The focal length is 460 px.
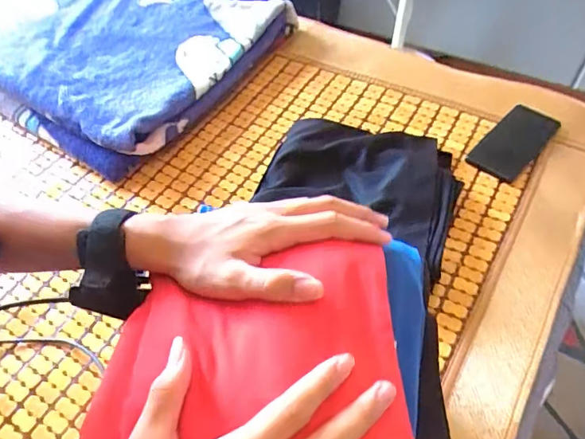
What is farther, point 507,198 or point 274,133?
point 274,133

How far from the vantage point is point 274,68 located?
0.915 metres

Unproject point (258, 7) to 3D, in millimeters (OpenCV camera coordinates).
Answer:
(-69, -419, 925)

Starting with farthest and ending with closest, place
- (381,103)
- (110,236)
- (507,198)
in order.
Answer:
(381,103) > (507,198) > (110,236)

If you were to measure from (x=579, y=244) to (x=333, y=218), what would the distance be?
0.443 m

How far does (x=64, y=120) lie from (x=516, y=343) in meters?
0.718

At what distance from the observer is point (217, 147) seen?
0.754 metres

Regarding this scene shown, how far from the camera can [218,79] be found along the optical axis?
31.68 inches

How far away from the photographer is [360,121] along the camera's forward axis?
0.787 metres

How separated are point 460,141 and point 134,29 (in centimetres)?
65.1

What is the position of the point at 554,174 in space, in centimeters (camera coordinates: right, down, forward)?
(38.8, -6.7, 69.4)

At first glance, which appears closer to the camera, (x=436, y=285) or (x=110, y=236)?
(x=110, y=236)

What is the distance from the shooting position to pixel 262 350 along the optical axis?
0.302 metres

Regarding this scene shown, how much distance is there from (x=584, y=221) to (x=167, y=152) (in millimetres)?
627

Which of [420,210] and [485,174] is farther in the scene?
[485,174]

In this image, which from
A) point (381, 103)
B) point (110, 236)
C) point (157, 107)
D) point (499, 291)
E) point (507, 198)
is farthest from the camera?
point (381, 103)

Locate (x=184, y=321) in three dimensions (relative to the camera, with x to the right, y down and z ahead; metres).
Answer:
(-0.079, 0.074, 0.328)

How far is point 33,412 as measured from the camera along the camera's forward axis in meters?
0.507

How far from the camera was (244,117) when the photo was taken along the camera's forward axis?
811 millimetres

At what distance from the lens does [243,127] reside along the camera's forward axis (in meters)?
0.795

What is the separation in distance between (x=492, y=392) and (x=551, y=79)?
1681 mm

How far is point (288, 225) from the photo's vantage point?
0.354 metres

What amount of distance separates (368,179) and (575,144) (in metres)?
0.339
